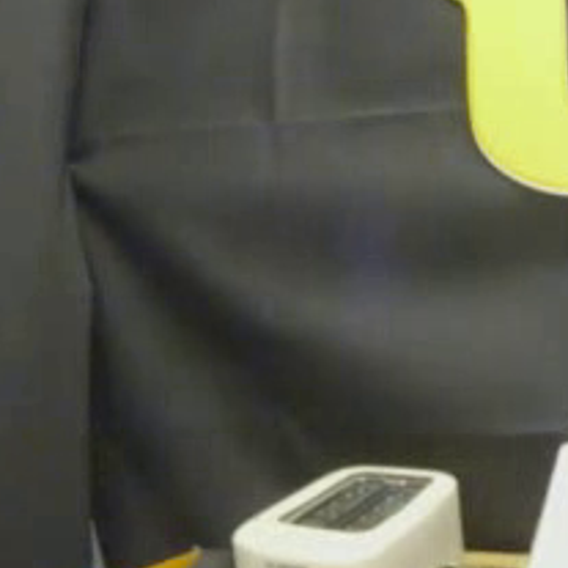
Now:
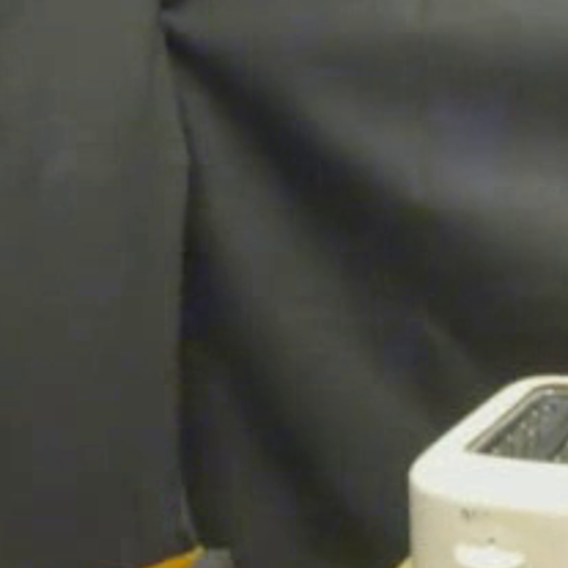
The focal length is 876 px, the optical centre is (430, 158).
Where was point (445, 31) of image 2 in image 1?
[291, 184]
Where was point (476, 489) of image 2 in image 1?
[279, 548]
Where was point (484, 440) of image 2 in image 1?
[298, 513]
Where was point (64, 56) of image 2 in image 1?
out of view
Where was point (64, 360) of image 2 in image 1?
out of view
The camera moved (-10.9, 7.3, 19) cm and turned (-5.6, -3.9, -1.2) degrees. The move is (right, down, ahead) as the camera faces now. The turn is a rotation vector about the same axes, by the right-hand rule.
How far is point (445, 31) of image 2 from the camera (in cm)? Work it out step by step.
Same point in image 1: (291, 184)
Lens distortion: too large to triangulate
Depth by eye ≈ 85.0 cm
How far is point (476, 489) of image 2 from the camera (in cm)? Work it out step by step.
Same point in image 1: (279, 548)
Lens distortion: too large to triangulate
Depth by eye ≈ 44.9 cm
